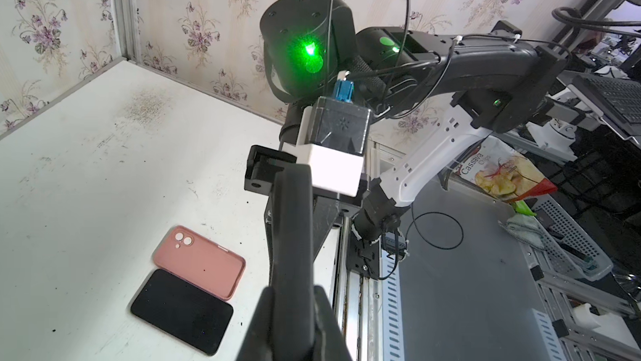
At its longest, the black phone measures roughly 15 cm.
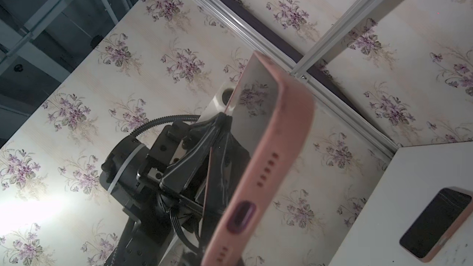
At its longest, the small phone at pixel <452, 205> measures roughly 15 cm.
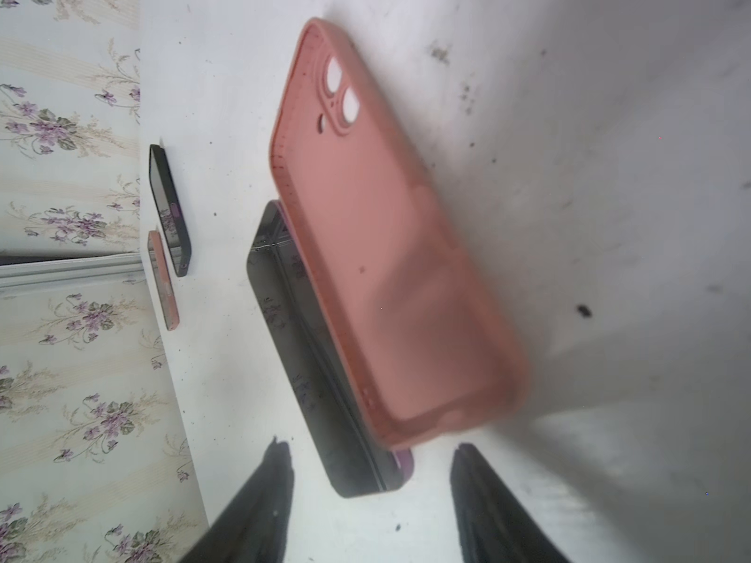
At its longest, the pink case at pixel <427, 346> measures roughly 15 cm.
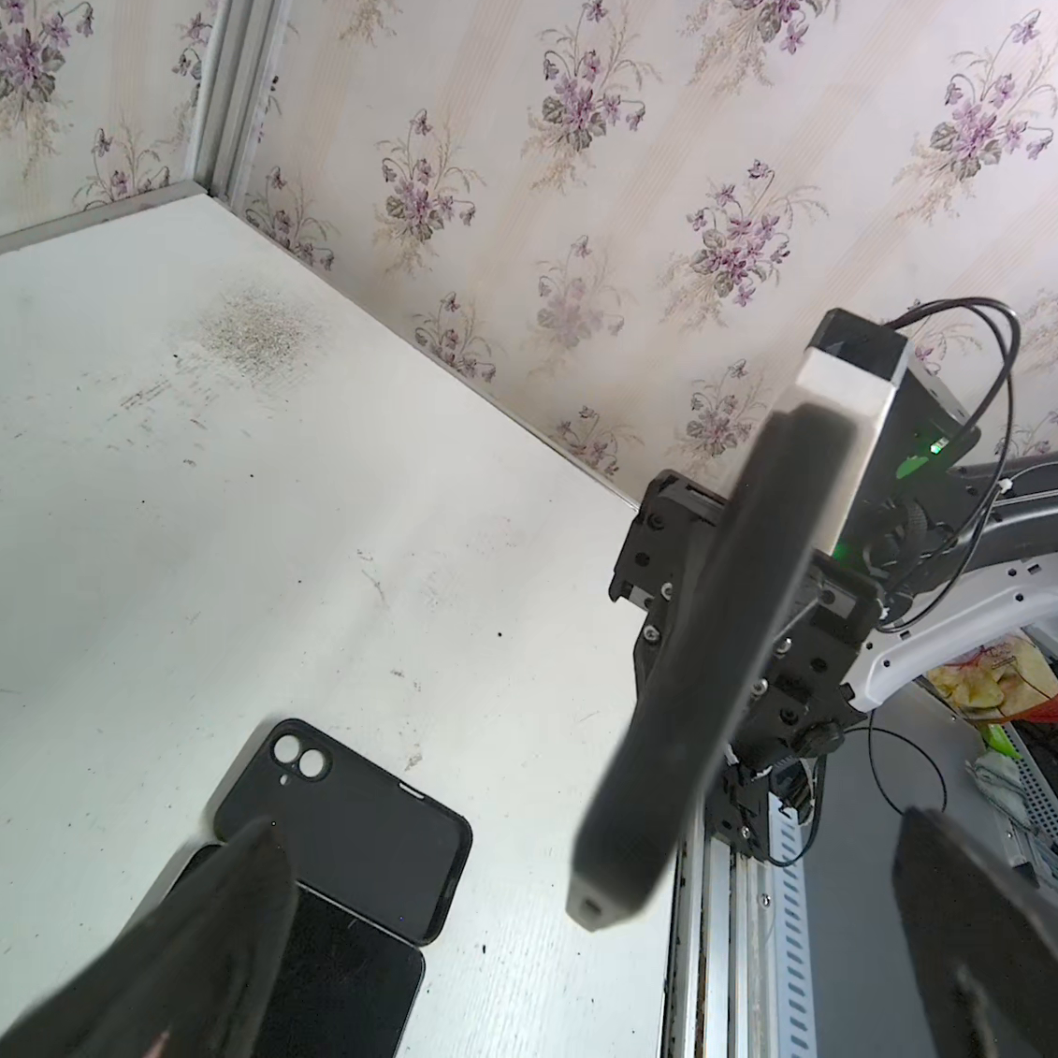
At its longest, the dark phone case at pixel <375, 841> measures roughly 15 cm.
